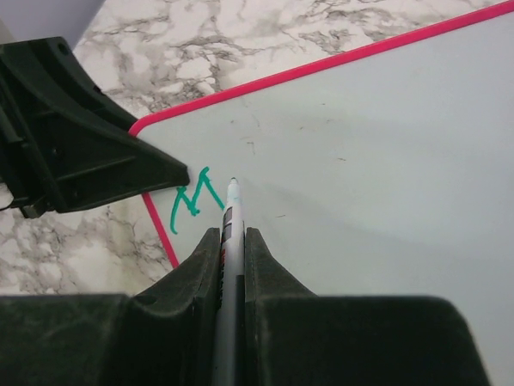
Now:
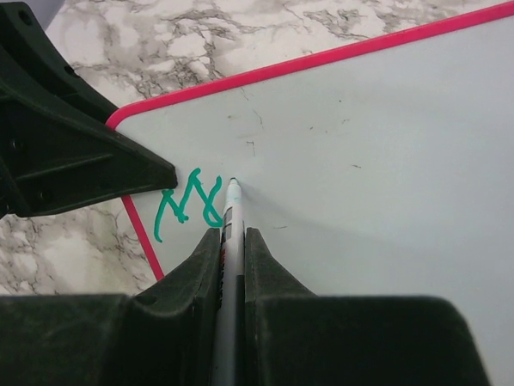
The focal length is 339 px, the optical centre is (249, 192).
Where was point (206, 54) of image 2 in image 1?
[212, 75]
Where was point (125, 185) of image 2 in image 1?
[145, 183]
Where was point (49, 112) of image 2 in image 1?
[85, 122]
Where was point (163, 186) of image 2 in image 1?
[178, 183]
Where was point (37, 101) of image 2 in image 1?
[75, 114]
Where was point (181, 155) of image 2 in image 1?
[192, 156]
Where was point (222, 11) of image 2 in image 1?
[225, 37]
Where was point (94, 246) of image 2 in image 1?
[113, 253]
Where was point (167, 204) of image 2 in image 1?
[181, 199]
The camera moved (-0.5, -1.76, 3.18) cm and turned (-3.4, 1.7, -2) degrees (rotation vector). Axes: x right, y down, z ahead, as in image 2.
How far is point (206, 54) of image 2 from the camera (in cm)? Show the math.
Same point in image 1: (212, 75)
Lens distortion: small
Without the rotation = (212, 75) rotated by (3.4, -1.7, 2) degrees = (205, 50)
Disparity in y = 50 - 54 = -4 px, too small to triangulate
Depth by eye ≈ 43.9 cm
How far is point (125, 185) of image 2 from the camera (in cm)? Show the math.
Same point in image 1: (145, 183)
Lens distortion: small
Without the rotation = (145, 183) rotated by (3.4, -1.7, 2) degrees = (134, 159)
Disparity in y = 159 - 185 = -26 px
Pixels from centre = 159 - 192 = -33 px
Depth = (focal length × move down - pixels from centre × move ahead) / disparity = (339 × (-1.76) - (-33) × 3.18) / (-26) = (-596.64 - (-104.94)) / (-26) = -491.7 / (-26) = 18.9 cm
